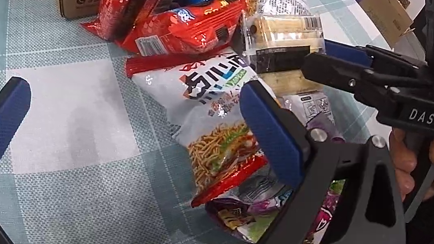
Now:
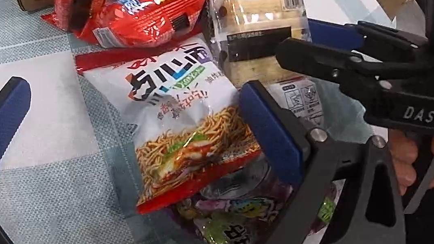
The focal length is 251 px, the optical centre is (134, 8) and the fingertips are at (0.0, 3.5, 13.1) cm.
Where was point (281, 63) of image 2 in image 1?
[306, 75]
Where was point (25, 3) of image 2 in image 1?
[66, 9]
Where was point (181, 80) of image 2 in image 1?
[231, 79]
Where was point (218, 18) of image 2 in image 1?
[248, 35]
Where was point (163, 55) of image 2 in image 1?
[209, 60]
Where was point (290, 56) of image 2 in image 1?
[315, 68]
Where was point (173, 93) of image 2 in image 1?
[227, 90]
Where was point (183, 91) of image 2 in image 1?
[234, 88]
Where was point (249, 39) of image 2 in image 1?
[275, 54]
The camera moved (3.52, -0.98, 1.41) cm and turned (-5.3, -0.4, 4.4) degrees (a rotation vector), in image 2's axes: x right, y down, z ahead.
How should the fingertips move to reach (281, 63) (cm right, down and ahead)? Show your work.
Same point in image 1: (306, 75)
Lens distortion: too large to triangulate
Depth by eye ~ 12.6 cm
Right of the camera ~ 8.6 cm
Down from the camera ~ 3.3 cm
From the fingertips = (right, down, depth) - fingertips = (8.6, 3.3, 12.6) - (0.0, 3.5, 13.1) = (8.6, -0.2, -0.5) cm
Between the fingers? no
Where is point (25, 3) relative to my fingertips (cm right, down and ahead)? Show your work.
Same point in image 1: (66, 9)
Lens distortion: too large to triangulate
Depth by eye ~ 20.1 cm
Right of the camera ~ -9.4 cm
Down from the camera ~ -0.4 cm
From the fingertips = (right, down, depth) - fingertips = (-9.4, -0.4, 20.1) - (0.0, 3.5, 13.1) = (-9.4, -3.9, 7.0) cm
Between the fingers? no
